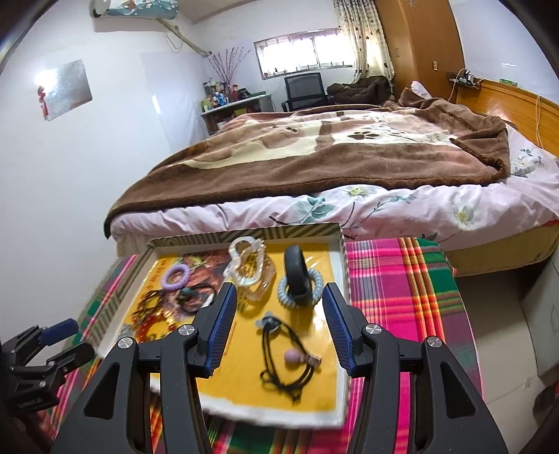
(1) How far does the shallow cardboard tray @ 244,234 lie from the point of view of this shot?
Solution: approx. 12.1in
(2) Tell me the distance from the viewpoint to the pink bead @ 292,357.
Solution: approx. 6.7in
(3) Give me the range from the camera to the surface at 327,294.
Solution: approx. 4.3in
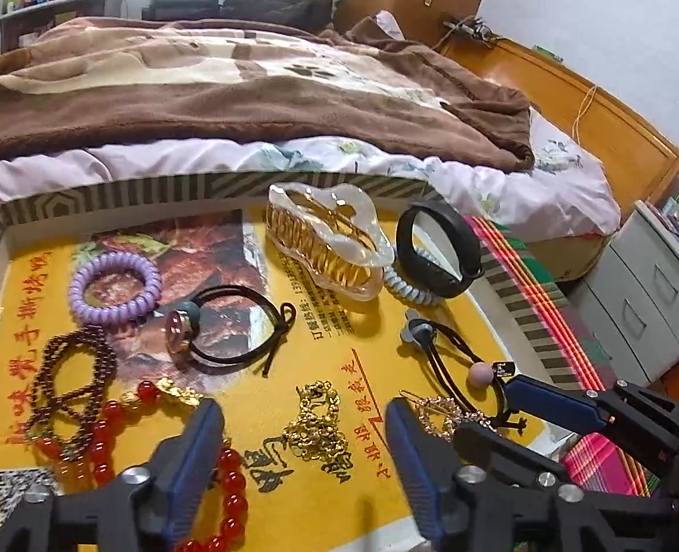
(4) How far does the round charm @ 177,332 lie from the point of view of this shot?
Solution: approx. 5.8in
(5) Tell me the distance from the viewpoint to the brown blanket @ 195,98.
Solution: approx. 19.7in
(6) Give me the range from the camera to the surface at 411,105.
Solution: approx. 33.5in
